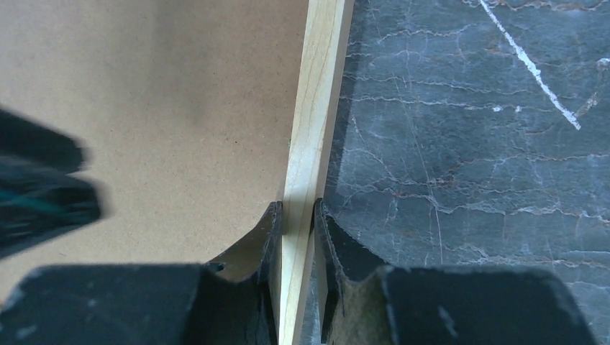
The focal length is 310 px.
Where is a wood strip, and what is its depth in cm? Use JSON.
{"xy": [319, 43], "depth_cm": 13.3}
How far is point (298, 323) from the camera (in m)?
0.163
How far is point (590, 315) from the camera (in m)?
0.122
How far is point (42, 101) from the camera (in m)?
0.209
